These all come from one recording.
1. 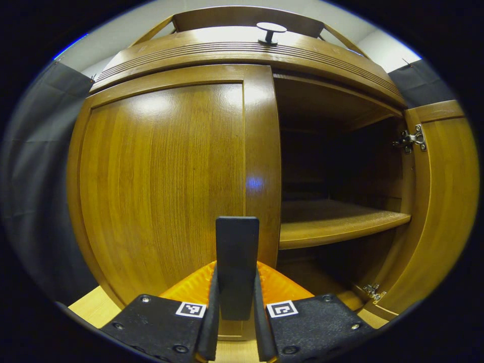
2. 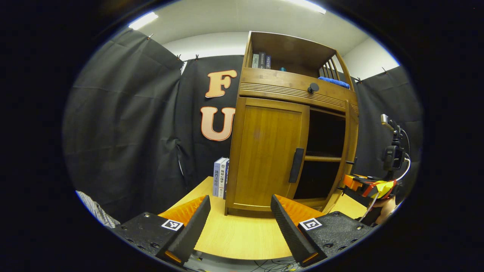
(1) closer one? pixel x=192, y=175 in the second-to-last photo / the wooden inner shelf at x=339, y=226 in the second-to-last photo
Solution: Pixel x=192, y=175 in the second-to-last photo.
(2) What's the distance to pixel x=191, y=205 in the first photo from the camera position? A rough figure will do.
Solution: Pixel x=191, y=205 in the first photo sits about 6 in away.
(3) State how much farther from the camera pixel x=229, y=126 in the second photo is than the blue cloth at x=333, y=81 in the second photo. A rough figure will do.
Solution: Looks like 25 in.
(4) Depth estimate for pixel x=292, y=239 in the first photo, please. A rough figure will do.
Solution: About 6 in.
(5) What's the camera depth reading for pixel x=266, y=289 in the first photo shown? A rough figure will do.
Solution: 3 in, roughly.
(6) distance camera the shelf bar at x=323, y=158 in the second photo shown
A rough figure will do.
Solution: About 16 in.
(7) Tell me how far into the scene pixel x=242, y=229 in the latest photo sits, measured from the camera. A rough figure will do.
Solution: Approximately 15 in.
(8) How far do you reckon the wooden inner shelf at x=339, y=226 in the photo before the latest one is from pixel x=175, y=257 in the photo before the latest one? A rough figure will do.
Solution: They're about 8 in apart.
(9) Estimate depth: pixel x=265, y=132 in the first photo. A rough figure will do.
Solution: 6 in, roughly.
